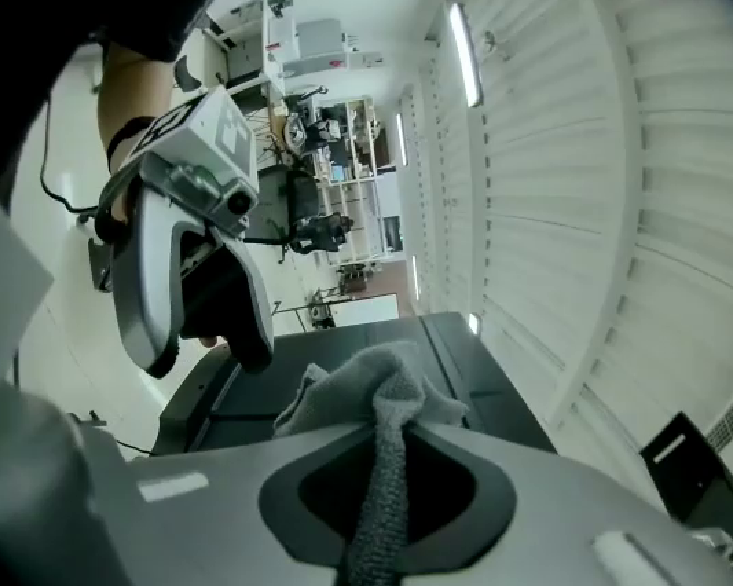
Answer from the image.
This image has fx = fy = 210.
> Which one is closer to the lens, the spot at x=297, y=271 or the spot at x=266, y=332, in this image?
The spot at x=266, y=332
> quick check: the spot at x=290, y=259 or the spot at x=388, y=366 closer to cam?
The spot at x=388, y=366
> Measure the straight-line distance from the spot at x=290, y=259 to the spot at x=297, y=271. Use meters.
About 0.28 metres
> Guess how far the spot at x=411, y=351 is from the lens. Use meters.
About 0.11 metres
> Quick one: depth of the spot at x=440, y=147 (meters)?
About 3.19 metres
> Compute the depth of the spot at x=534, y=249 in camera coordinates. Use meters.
About 1.50 metres
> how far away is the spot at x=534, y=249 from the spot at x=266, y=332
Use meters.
About 2.12 metres
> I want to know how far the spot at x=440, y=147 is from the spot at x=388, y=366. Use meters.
About 4.26 metres
